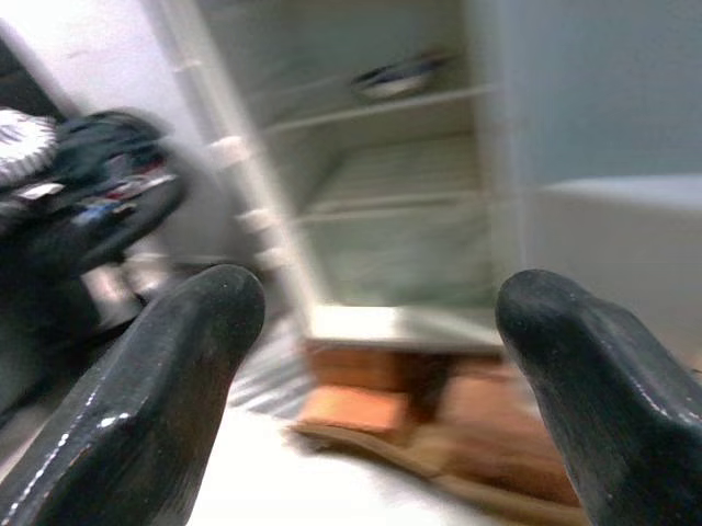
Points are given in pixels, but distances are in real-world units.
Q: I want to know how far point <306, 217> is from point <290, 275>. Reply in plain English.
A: The actual distance between point <306, 217> and point <290, 275> is close to 11.2 cm.
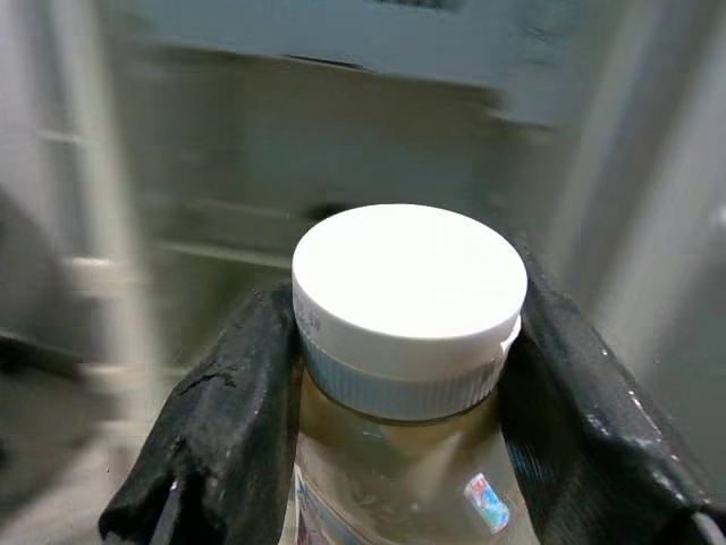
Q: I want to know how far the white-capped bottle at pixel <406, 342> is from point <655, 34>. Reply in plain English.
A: The actual distance between the white-capped bottle at pixel <406, 342> and point <655, 34> is close to 30.0 cm.
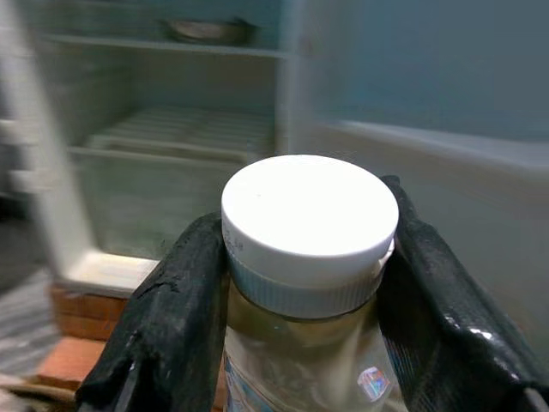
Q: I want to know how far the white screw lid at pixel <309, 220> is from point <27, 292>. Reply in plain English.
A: The actual distance between the white screw lid at pixel <309, 220> and point <27, 292> is close to 108.9 cm.
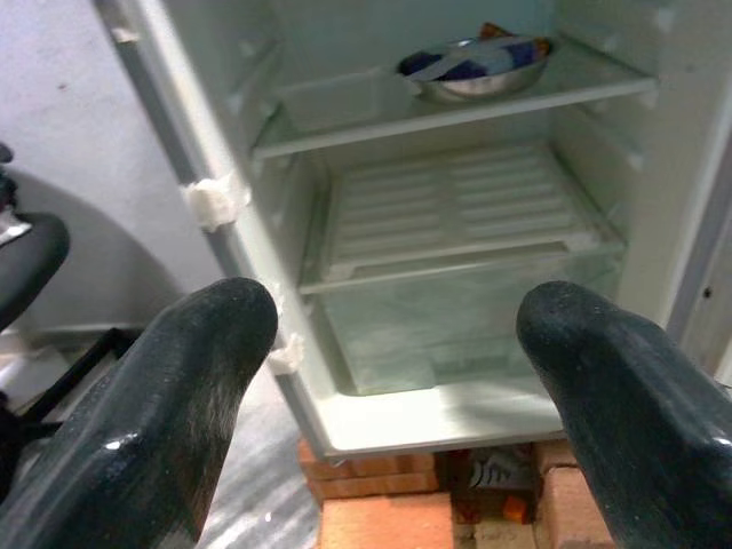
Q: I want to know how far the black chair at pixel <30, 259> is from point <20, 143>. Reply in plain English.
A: The actual distance between the black chair at pixel <30, 259> and point <20, 143> is close to 24.4 cm.
